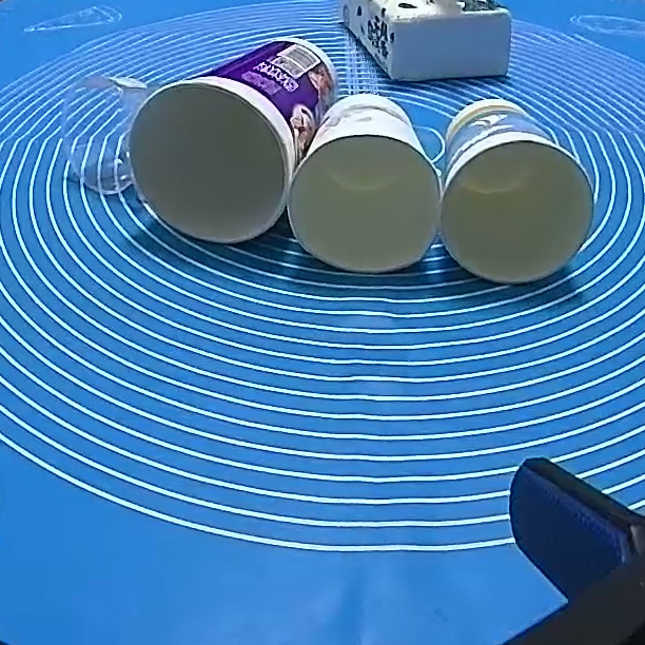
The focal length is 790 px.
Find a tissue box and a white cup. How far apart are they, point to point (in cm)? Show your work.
Tissue box: pixel (416, 35), depth ≈ 49.3 cm
White cup: pixel (364, 192), depth ≈ 33.0 cm
Offset across the image ≈ 13.6 cm
Depth offset = 49.3 - 33.0 = 16.3 cm
Total distance = √(offset across the image² + depth offset²) = √(13.6² + 16.3²) = 21.2 cm
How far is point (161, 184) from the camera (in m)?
0.364
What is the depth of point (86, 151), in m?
0.452
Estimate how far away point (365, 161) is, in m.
0.323
